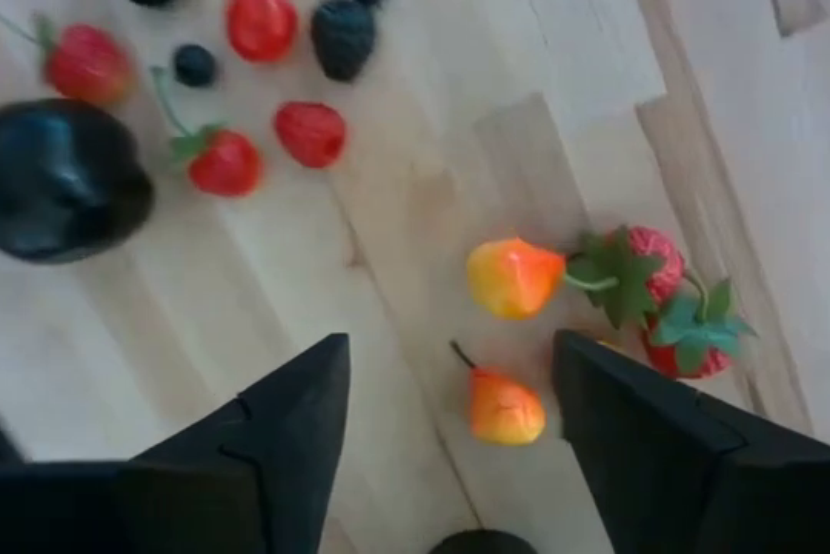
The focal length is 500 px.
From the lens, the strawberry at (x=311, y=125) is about 7.0in away.
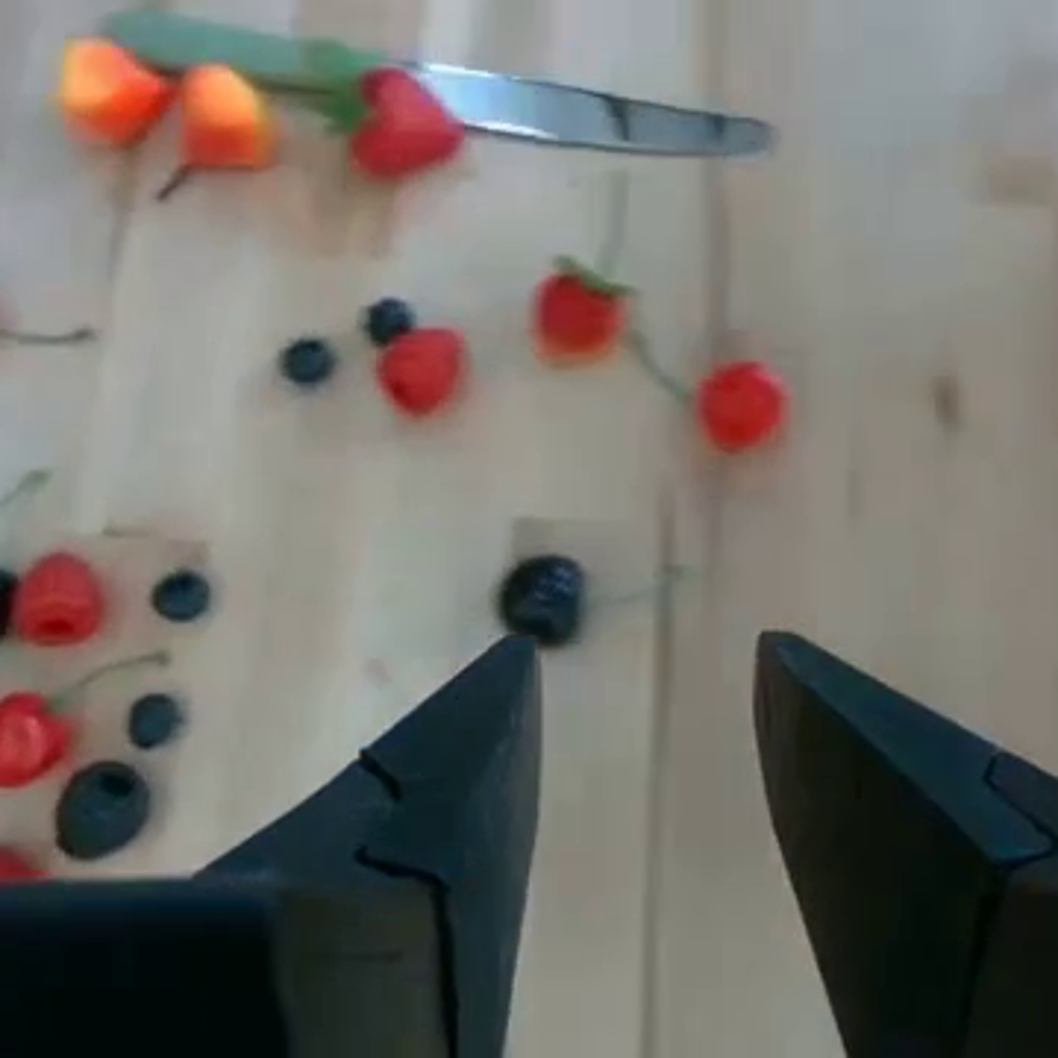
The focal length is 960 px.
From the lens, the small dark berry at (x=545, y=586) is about 10.2in away.
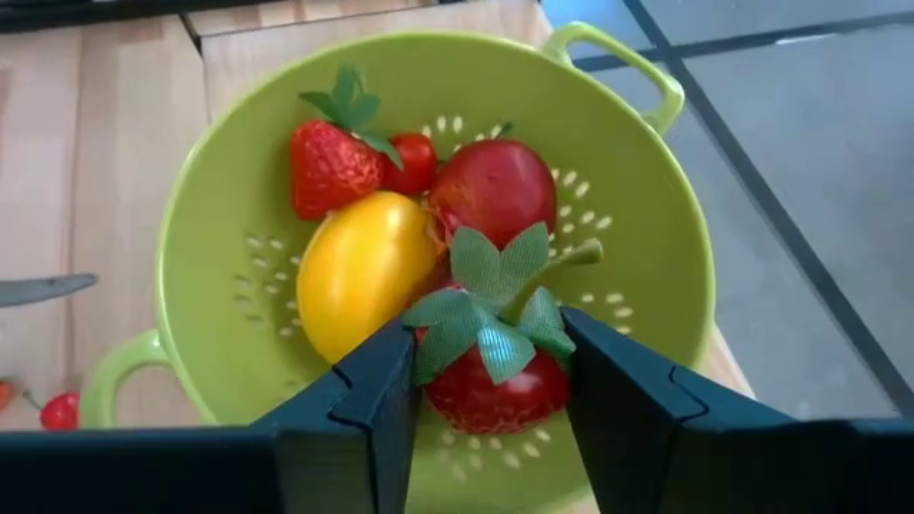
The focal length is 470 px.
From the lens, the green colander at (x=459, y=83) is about 6.7in away.
